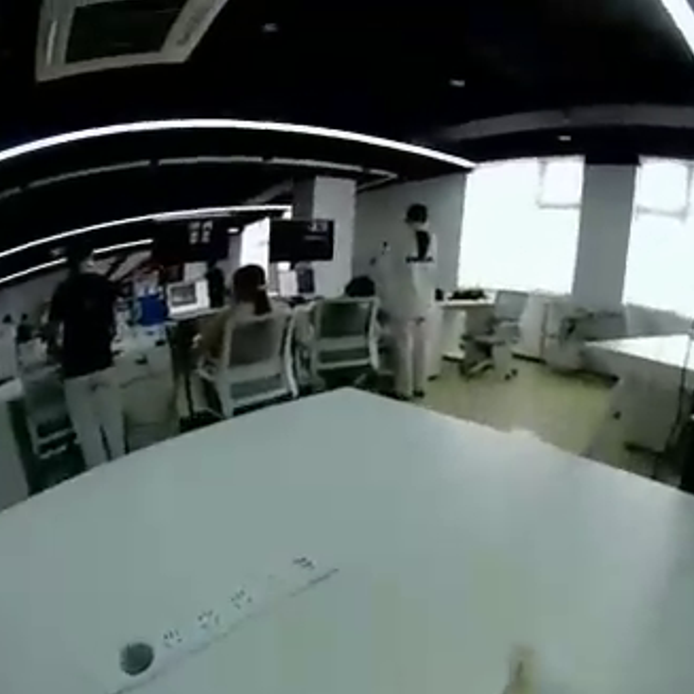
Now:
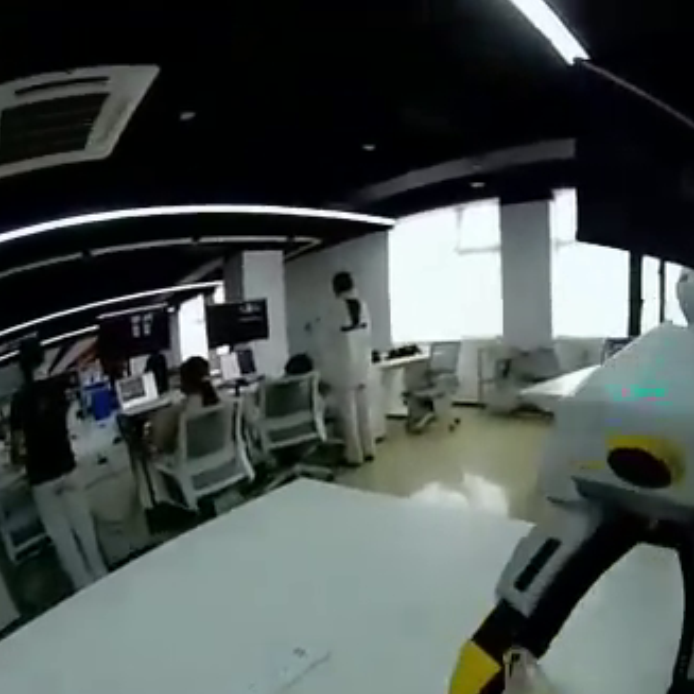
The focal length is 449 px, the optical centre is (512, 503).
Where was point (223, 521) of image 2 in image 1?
[249, 418]
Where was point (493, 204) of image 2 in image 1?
[578, 162]
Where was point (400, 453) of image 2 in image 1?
[451, 393]
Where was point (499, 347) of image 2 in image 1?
[567, 304]
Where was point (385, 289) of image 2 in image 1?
[457, 232]
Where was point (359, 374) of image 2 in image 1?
[420, 307]
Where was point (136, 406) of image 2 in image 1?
[186, 312]
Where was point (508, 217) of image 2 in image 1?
[592, 177]
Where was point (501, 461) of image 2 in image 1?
[555, 419]
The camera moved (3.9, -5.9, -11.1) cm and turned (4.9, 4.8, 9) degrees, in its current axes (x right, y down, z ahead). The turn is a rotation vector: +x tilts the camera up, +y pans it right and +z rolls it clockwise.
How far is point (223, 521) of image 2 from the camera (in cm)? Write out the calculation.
Same point in image 1: (249, 418)
Lens distortion: too large to triangulate
Depth ~ 91.8 cm
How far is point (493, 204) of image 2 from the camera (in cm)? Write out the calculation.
Same point in image 1: (578, 162)
Lens distortion: too large to triangulate
Depth ~ 444.7 cm
